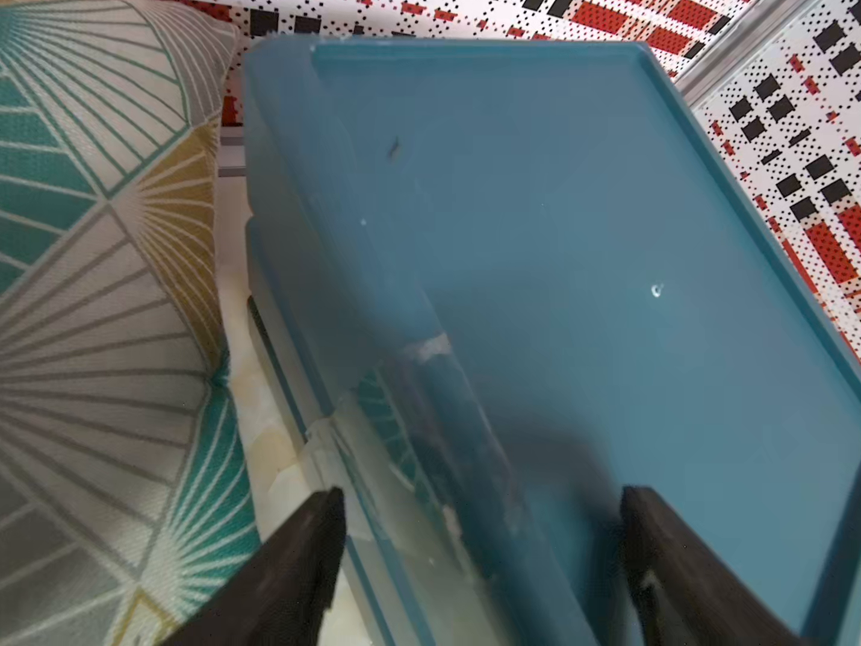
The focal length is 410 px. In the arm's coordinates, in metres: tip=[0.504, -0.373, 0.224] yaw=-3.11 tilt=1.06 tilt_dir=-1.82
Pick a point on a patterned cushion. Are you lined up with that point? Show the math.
Patterned cushion: pixel (32, 273)
Where the gripper would land if lowered straight down: (479, 510)
Offset right in the picture ≈ -0.124 m
Offset up in the picture ≈ 0.061 m
Picture right, in the arm's axes = (cos(yaw), sin(yaw)) = (cos(-3.11), sin(-3.11)) = (-1.000, -0.032)
Picture up, in the arm's axes = (-sin(yaw), cos(yaw)) = (0.032, -1.000)
Move = offset right × picture right + offset up × picture up = -0.124 × (-1.000, -0.032) + 0.061 × (0.032, -1.000) = (0.126, -0.057) m
Goal = tip + move = (0.504, -0.373) + (0.126, -0.057) = (0.630, -0.430) m
Distance to move = √(0.126² + (-0.057)²) = 0.138 m
Lined up (within 0.02 m)? 0.138 ≥ 0.02, so no
